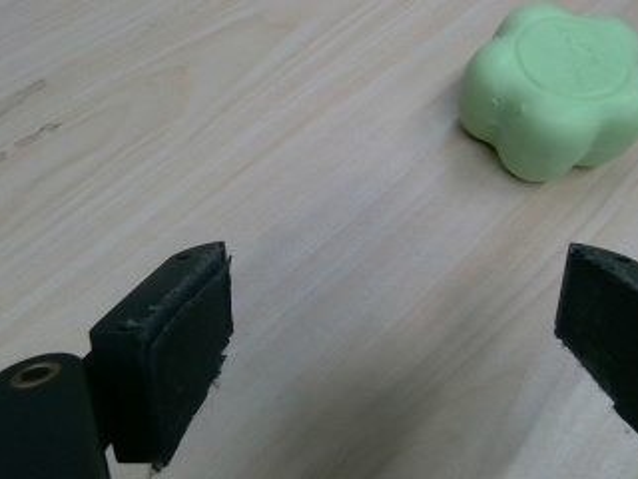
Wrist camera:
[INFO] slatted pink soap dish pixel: not visible
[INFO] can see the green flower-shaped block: Y
